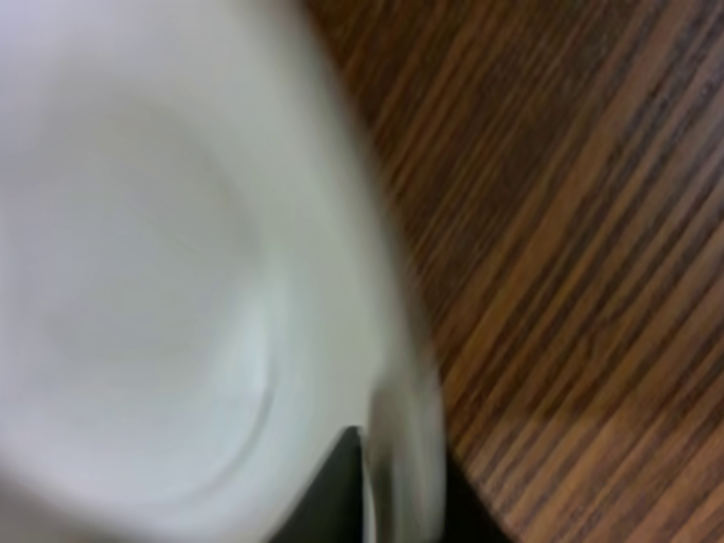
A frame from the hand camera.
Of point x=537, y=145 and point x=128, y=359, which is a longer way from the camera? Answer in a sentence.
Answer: The farther one is point x=128, y=359.
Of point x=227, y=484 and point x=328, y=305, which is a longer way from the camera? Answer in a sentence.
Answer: The farther one is point x=227, y=484.
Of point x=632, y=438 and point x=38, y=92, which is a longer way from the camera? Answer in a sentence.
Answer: The farther one is point x=38, y=92.
